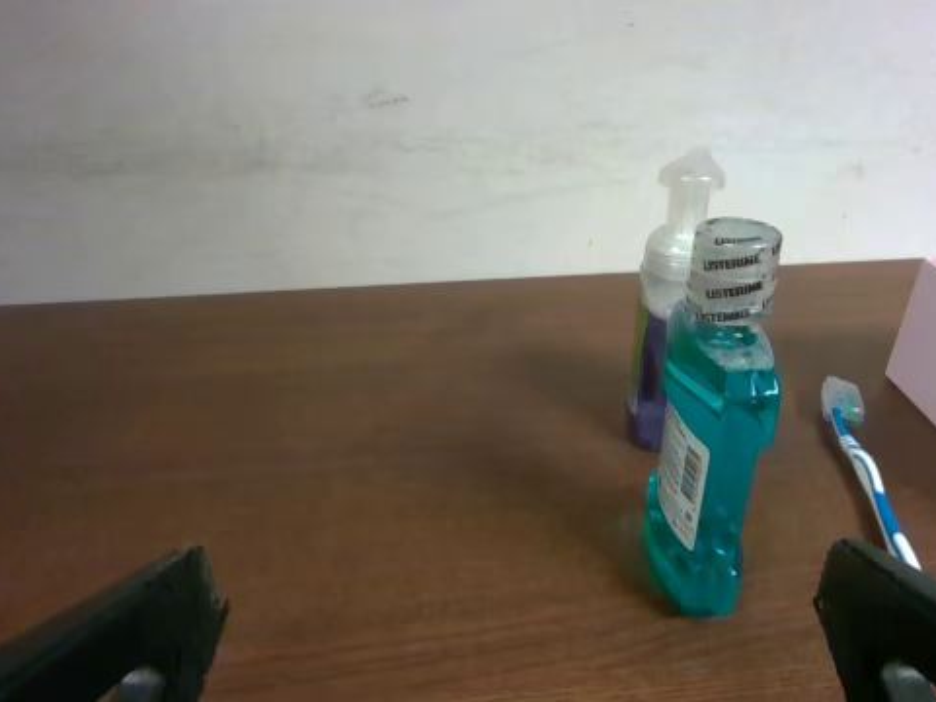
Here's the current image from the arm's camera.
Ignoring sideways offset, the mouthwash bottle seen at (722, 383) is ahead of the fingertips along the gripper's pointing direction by 14.1 cm.
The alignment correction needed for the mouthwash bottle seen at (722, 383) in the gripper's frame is 7.5 cm to the right and 4.4 cm down.
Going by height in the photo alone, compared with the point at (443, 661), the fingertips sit higher.
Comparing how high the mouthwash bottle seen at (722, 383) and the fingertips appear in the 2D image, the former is higher.
